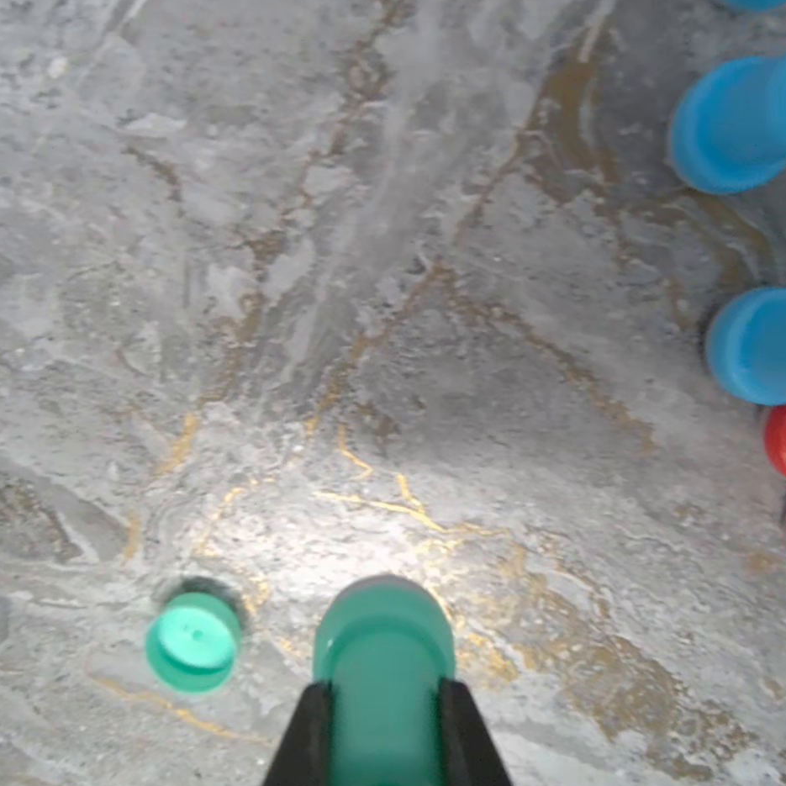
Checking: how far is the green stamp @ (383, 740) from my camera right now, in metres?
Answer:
0.079
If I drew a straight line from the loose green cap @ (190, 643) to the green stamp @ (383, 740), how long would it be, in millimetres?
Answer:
105
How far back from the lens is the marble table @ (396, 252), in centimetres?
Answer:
14.5
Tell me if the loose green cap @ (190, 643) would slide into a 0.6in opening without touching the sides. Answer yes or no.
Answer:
no
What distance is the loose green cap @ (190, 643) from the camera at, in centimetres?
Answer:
16.4
